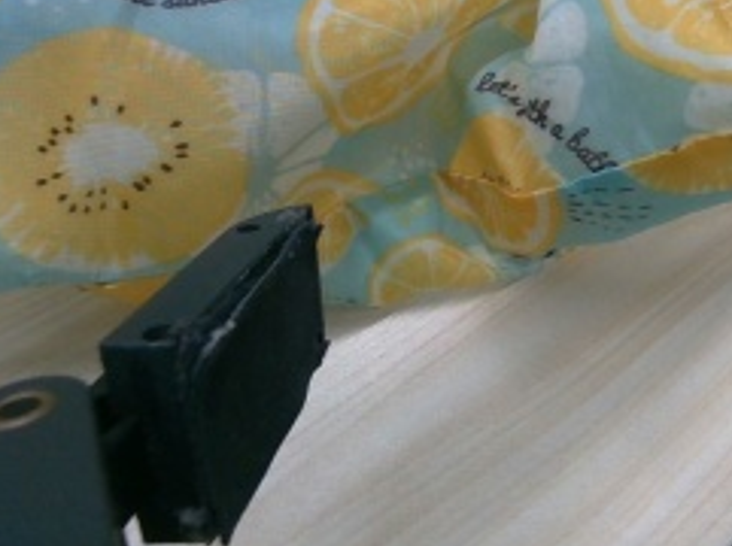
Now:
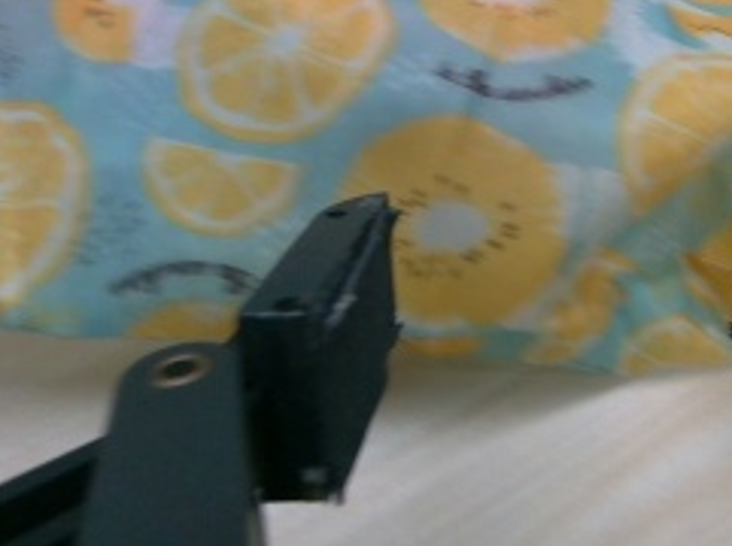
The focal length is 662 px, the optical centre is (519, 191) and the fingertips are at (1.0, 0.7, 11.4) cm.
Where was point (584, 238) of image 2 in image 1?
[270, 150]
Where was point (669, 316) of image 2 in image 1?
[419, 238]
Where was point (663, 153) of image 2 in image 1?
[351, 50]
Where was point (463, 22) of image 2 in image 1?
out of view
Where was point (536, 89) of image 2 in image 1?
out of view
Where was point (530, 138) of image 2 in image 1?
[195, 46]
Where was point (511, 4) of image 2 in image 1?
out of view
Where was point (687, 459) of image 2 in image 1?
[463, 387]
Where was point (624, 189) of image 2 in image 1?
[312, 95]
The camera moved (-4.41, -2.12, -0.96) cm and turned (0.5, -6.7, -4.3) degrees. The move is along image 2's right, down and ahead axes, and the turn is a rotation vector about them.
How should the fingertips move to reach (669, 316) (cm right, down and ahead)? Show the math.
Same point in image 1: (419, 238)
Lens distortion: small
Without the rotation = (419, 238) rotated by (-0.5, 6.7, 4.3) degrees = (494, 239)
Disparity in x = 494 − 669 = -175 px
Pixels from centre = 494 − 519 = -25 px
Depth = (focal length × move right − pixels from centre × move ahead) ÷ disparity = (662 × (-4.41) − (-25) × (-0.96)) ÷ (-175) = (-2919.42 − 24) ÷ (-175) = -2943.42 ÷ (-175) = 16.8 cm
Right of the camera = (x − centre x) × depth ÷ focal length = (669 − 519) × 16.8 ÷ 662 = 3.8 cm
Down from the camera = (y − centre y) × depth ÷ focal length = (316 − 191) × 16.8 ÷ 662 = 3.2 cm
Offset = (right, down, depth) − fingertips = (3.8, 3.2, 16.8) − (1.0, 0.7, 11.4) = (2.8, 2.5, 5.4) cm
Is that point where the fingertips would close? no
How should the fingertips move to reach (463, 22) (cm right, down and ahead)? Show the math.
Same point in image 1: out of view, so can't triangulate
Estimated depth ≈ 14.9 cm
Right of the camera = (x − centre x) × depth ÷ focal length = (463 − 519) × 14.9 ÷ 662 = -1.3 cm
Down from the camera = (y − centre y) × depth ÷ focal length = (22 − 191) × 14.9 ÷ 662 = -3.8 cm
Offset = (right, down, depth) − fingertips = (-1.3, -3.8, 14.9) − (1.0, 0.7, 11.4) = (-2.3, -4.5, 3.5) cm
Is that point where the fingertips would close? no
